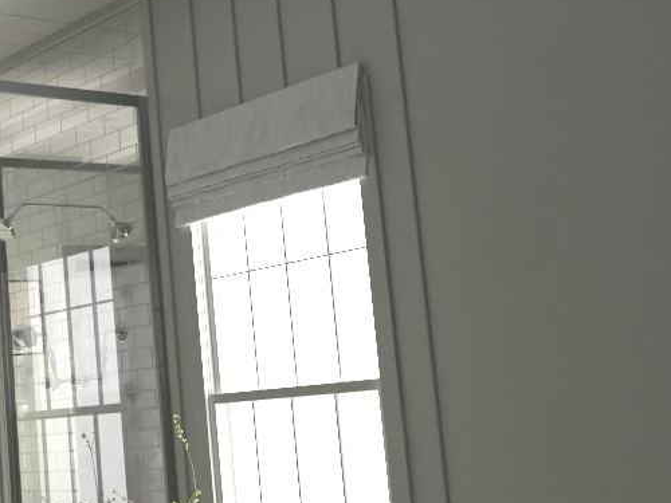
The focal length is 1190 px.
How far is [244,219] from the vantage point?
4.28 metres

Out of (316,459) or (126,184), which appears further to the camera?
(126,184)

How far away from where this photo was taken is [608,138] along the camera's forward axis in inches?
122

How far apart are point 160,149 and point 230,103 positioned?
443 millimetres

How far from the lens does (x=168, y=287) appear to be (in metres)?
4.52

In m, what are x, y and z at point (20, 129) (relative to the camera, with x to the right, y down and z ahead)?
(-1.14, -0.44, 4.30)

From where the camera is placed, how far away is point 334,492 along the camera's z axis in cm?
388

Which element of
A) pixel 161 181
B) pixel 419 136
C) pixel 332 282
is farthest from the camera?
pixel 161 181

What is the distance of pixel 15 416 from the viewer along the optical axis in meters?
4.13

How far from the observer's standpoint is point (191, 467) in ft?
14.5

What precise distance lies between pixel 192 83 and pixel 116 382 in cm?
114

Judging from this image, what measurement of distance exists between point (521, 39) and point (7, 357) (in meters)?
2.09

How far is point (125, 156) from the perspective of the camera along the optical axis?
181 inches

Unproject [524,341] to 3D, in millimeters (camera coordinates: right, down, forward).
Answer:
(526, 250, 3304)

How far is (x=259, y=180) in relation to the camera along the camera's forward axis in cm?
408

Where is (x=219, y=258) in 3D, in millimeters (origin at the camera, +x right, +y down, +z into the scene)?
(-427, 24, 4385)

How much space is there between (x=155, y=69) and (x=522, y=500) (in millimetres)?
2265

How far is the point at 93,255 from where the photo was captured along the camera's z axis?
443 cm

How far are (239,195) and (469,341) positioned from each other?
1122 millimetres

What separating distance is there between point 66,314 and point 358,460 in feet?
4.10

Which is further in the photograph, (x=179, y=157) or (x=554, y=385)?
(x=179, y=157)

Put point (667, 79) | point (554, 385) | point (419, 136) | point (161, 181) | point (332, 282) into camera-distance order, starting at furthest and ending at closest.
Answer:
point (161, 181), point (332, 282), point (419, 136), point (554, 385), point (667, 79)

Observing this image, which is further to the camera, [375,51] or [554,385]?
[375,51]
